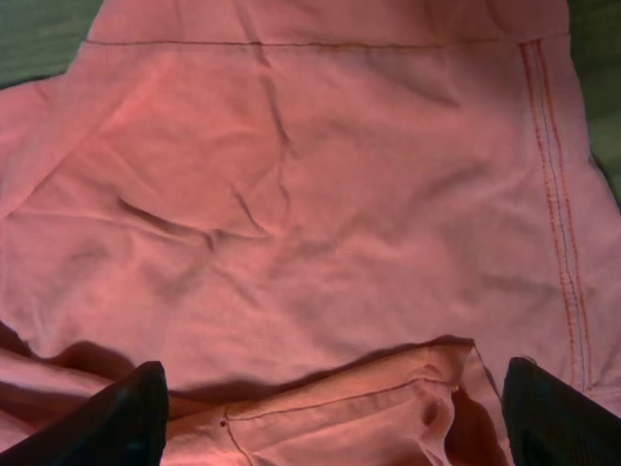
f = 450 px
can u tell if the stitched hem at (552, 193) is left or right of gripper right
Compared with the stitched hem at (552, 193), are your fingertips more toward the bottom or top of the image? bottom
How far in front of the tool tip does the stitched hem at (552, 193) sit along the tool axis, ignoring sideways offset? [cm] 11.7 cm
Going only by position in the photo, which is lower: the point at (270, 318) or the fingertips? the fingertips
